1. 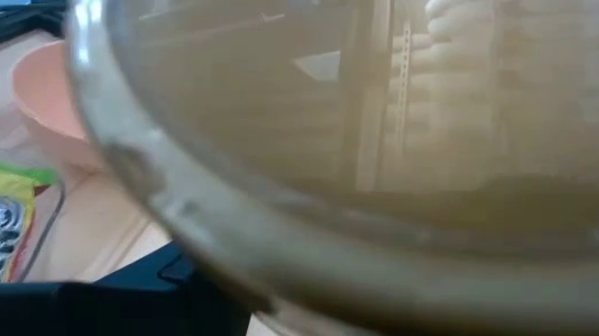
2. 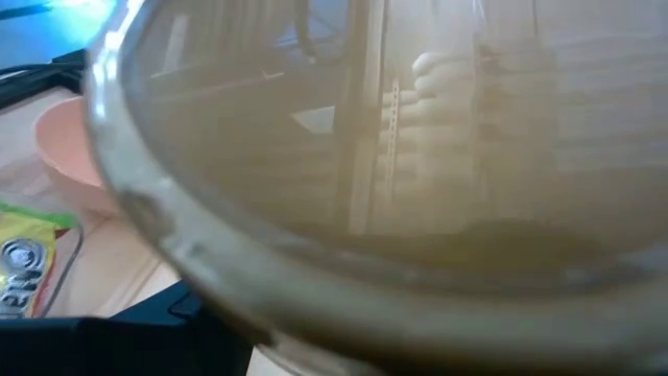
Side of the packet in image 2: left.
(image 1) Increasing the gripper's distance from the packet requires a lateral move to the right.
